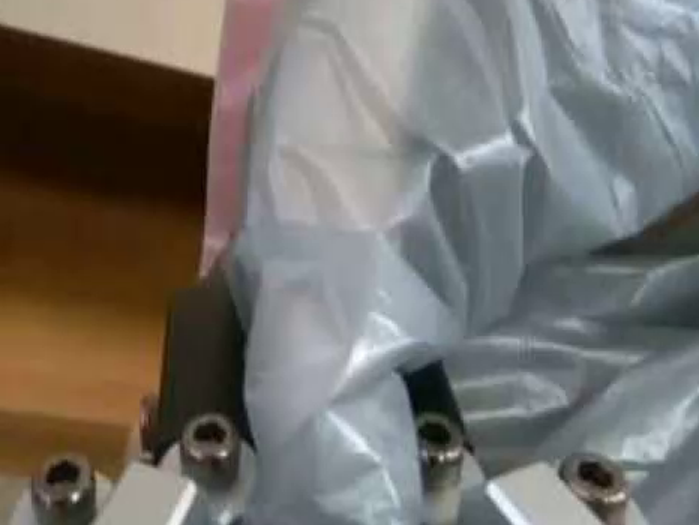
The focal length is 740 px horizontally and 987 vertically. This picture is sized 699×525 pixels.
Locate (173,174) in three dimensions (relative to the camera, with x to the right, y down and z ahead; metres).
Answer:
(-0.165, -0.062, 0.671)

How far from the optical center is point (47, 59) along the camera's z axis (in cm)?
64.7

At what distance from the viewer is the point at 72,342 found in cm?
50.3

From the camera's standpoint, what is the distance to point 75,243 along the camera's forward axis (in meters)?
0.562

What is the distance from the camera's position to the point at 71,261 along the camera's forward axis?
1.800 ft

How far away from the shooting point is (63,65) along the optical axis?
0.654m

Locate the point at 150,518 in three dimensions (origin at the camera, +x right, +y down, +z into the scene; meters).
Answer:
(-0.023, 0.022, 0.081)

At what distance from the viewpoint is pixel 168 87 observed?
699 millimetres

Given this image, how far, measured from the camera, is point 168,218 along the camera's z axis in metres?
0.629

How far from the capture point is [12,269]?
1.699 feet

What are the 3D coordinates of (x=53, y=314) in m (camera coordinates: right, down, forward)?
(-0.216, 0.028, 0.509)

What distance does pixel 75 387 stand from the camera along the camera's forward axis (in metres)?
0.481
